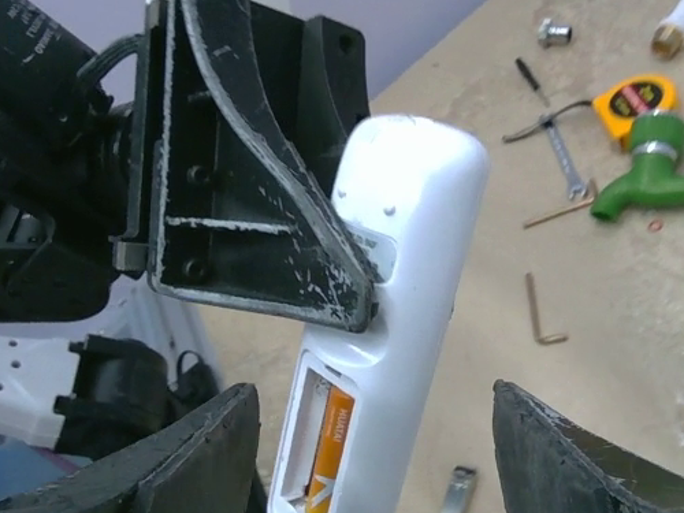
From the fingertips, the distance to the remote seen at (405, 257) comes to 4 centimetres.
